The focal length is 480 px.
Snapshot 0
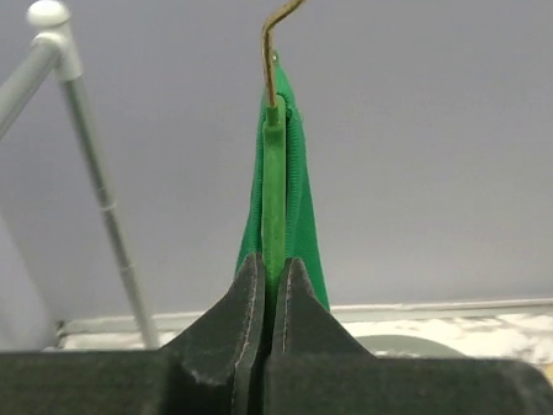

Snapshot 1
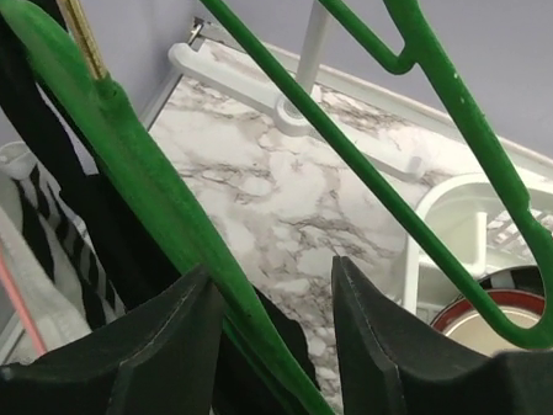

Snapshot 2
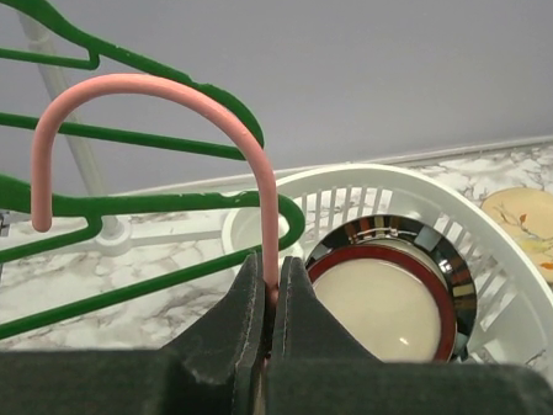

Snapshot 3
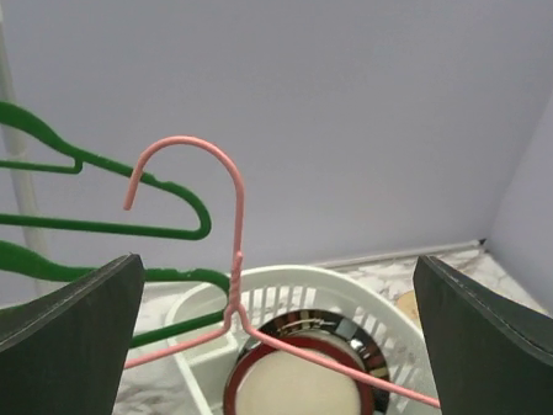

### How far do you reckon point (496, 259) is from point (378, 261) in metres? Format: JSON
{"result_m": 0.333}

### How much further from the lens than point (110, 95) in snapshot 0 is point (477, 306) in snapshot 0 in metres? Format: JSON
{"result_m": 0.261}

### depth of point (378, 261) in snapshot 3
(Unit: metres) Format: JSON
{"result_m": 1.070}

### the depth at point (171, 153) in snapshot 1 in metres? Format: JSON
{"result_m": 0.621}

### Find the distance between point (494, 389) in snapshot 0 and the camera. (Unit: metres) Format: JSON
{"result_m": 0.031}

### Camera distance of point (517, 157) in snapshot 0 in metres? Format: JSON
{"result_m": 0.688}

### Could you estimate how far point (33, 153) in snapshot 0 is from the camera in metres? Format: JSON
{"result_m": 0.663}

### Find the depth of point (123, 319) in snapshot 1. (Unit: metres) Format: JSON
{"result_m": 0.096}

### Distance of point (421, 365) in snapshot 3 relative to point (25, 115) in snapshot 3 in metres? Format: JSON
{"result_m": 0.582}

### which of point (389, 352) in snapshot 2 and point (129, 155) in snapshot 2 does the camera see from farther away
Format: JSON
{"result": "point (129, 155) in snapshot 2"}

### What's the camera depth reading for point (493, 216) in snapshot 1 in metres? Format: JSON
{"result_m": 0.524}

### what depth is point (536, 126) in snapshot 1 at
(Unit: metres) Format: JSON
{"result_m": 0.655}

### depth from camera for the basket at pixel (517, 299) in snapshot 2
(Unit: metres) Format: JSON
{"result_m": 0.574}

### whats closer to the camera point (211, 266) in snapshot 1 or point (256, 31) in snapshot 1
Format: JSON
{"result": "point (211, 266) in snapshot 1"}

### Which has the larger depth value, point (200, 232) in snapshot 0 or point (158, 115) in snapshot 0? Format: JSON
{"result": "point (200, 232) in snapshot 0"}

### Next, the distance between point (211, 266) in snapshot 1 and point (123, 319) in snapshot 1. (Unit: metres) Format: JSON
{"result_m": 0.047}

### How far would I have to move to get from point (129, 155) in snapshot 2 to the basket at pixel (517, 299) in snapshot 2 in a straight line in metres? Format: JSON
{"result_m": 0.611}

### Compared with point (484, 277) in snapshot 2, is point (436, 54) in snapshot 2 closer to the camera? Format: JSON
{"result": false}

